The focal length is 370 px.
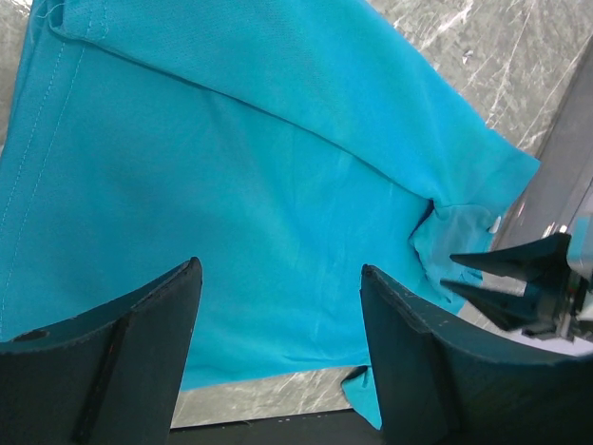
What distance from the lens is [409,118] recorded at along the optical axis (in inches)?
13.10

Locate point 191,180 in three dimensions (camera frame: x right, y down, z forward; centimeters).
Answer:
(-6.8, -2.7, 24.0)

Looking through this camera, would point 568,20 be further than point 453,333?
Yes

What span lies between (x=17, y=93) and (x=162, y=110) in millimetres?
68

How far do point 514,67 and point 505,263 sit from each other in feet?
0.786

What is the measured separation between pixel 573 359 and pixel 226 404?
1.132 ft

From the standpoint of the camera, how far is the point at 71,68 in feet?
0.596

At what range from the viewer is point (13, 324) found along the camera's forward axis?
8.10 inches

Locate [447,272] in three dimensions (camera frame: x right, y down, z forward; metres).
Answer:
(0.188, 0.062, 0.463)

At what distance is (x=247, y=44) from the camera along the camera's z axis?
0.222 metres

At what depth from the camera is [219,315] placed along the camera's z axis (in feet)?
0.959

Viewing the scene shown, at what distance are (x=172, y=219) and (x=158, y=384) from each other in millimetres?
152

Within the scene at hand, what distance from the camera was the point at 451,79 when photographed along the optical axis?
36.9 centimetres

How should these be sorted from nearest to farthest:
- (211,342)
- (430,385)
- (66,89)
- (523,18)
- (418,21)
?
1. (430,385)
2. (66,89)
3. (211,342)
4. (418,21)
5. (523,18)

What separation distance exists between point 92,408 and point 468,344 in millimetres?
75

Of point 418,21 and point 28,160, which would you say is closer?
point 28,160

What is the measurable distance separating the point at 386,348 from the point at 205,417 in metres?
0.278

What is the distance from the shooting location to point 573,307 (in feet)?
0.933

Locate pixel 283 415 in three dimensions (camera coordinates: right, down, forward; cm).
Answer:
(-1.4, 20.7, 39.4)

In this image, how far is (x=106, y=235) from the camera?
221 millimetres

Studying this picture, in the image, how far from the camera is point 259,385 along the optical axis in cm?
35.4

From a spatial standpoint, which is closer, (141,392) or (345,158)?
(141,392)

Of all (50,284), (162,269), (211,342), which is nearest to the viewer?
(50,284)
